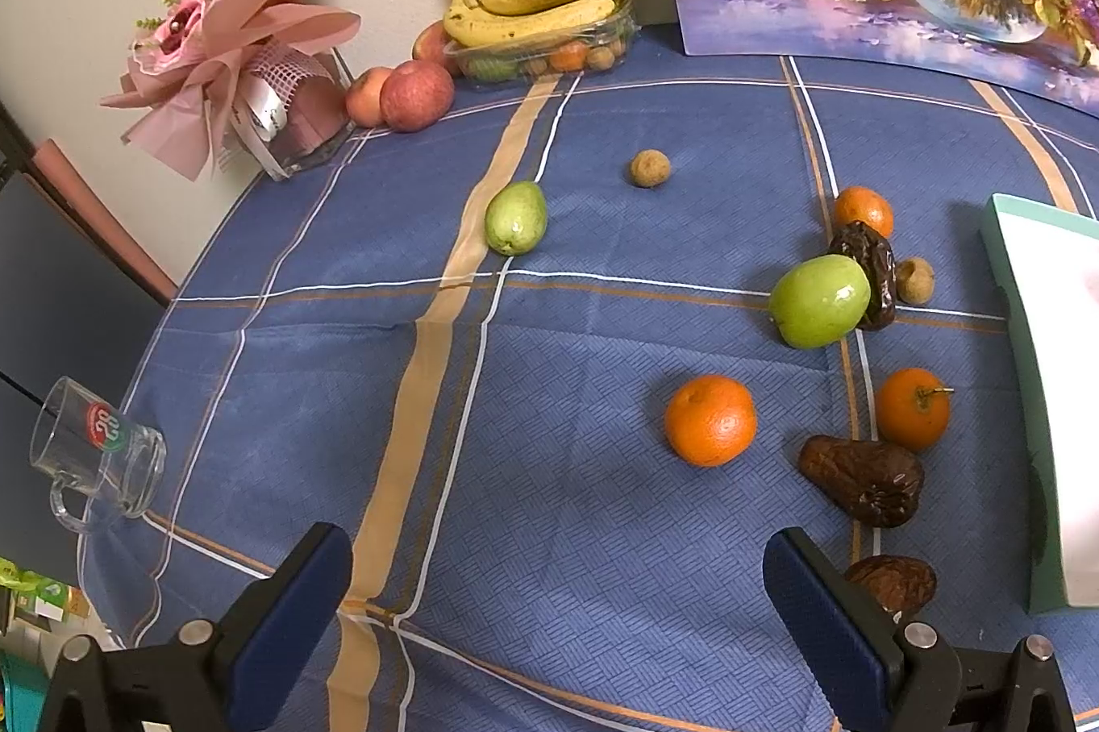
Would the wrinkled dark date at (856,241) mostly fit inside a crop of the image's right half?
A. no
B. yes
-> B
In a left-right mirrored copy of this photo, which side shows the wrinkled dark date, left or right?
A. left
B. right
-> A
